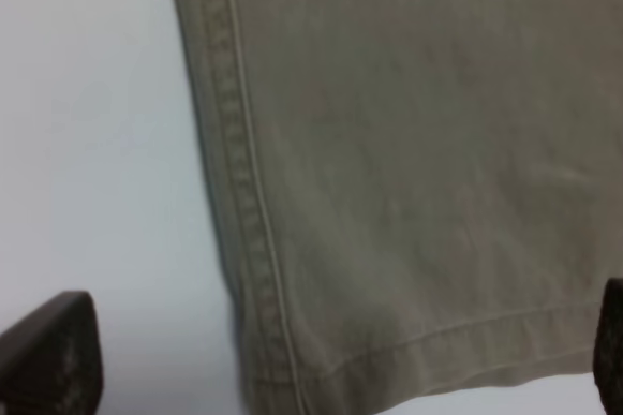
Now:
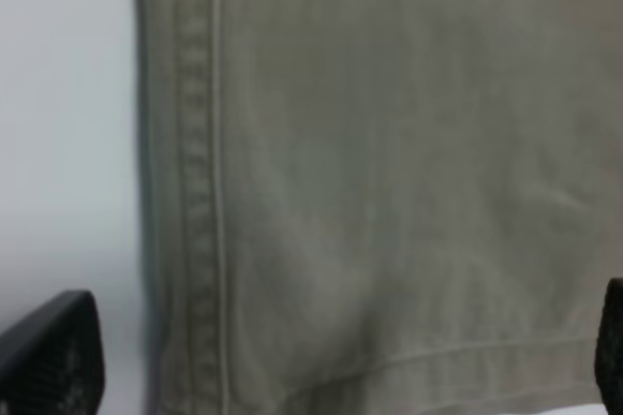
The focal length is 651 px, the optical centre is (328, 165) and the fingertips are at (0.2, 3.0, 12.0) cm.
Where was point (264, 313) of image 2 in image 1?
[314, 295]
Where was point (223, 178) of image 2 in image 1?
[265, 192]
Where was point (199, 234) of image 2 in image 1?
[255, 237]
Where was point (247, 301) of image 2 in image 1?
[299, 286]
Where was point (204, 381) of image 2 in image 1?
[275, 351]
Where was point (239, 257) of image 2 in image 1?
[286, 253]
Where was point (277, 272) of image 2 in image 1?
[319, 261]
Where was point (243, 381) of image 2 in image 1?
[305, 349]
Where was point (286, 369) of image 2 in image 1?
[340, 339]
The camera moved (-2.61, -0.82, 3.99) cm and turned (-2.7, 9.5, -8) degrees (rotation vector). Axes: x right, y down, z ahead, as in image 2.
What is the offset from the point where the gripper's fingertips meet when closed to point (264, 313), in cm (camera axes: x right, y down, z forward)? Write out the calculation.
Same point in image 1: (314, 295)
Lens distortion: small
Without the rotation = (314, 295) rotated by (2.7, -9.5, 8) degrees = (189, 255)
Parallax in x = 189 − 264 = -75 px
Pixels from centre = 189 − 328 = -139 px
Depth = (focal length × move right − pixels from centre × move ahead) ÷ parallax = (651 × (-2.61) − (-139) × 3.99) ÷ (-75) = (-1699.11 − (-554.61)) ÷ (-75) = -1144.5 ÷ (-75) = 15.3 cm
Right of the camera = (x − centre x) × depth ÷ focal length = (264 − 328) × 15.3 ÷ 651 = -1.5 cm
Down from the camera = (y − centre y) × depth ÷ focal length = (313 − 165) × 15.3 ÷ 651 = 3.5 cm
From the fingertips = (right, down, depth) − fingertips = (-1.5, 3.5, 15.3) − (0.2, 3.0, 12.0) = (-1.7, 0.5, 3.3) cm
Between the fingers? no
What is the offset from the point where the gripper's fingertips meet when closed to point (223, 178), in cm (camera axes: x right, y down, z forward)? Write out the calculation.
Same point in image 1: (265, 192)
Lens distortion: small
Without the rotation = (265, 192) rotated by (2.7, -9.5, 8) degrees = (153, 145)
Parallax in x = 153 − 223 = -70 px
Pixels from centre = 153 − 328 = -175 px
Depth = (focal length × move right − pixels from centre × move ahead) ÷ parallax = (651 × (-2.61) − (-175) × 3.99) ÷ (-70) = (-1699.11 − (-698.25)) ÷ (-70) = -1000.86 ÷ (-70) = 14.3 cm
Right of the camera = (x − centre x) × depth ÷ focal length = (223 − 328) × 14.3 ÷ 651 = -2.3 cm
Down from the camera = (y − centre y) × depth ÷ focal length = (178 − 165) × 14.3 ÷ 651 = 0.3 cm
From the fingertips = (right, down, depth) − fingertips = (-2.3, 0.3, 14.3) − (0.2, 3.0, 12.0) = (-2.5, -2.7, 2.3) cm
Between the fingers? no
